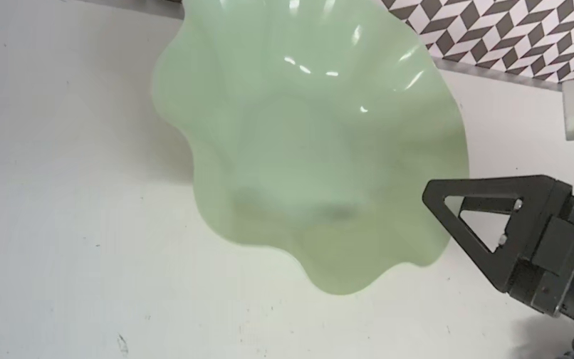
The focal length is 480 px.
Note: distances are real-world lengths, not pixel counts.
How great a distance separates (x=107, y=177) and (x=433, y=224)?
220 mm

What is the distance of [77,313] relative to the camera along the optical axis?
0.274m

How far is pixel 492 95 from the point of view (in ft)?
1.612

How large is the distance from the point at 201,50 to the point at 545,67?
16.59 inches

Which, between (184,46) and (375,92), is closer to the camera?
(184,46)

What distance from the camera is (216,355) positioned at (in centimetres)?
29.3

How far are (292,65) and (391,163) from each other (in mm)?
111

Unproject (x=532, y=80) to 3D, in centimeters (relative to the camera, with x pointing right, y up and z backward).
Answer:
(30.3, 11.3, -55.4)

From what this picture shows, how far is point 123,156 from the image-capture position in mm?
313

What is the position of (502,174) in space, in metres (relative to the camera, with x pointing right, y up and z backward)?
(0.213, 0.005, -0.451)

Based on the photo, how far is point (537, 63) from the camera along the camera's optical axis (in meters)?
0.528

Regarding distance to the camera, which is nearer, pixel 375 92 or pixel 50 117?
pixel 50 117

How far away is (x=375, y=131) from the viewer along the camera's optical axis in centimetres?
39.9

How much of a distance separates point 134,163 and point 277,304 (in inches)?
4.88

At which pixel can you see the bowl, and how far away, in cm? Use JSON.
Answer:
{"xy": [309, 122], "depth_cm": 37.5}

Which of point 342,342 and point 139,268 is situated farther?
point 342,342

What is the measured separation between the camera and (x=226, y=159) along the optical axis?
33.6cm

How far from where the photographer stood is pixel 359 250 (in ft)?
1.098
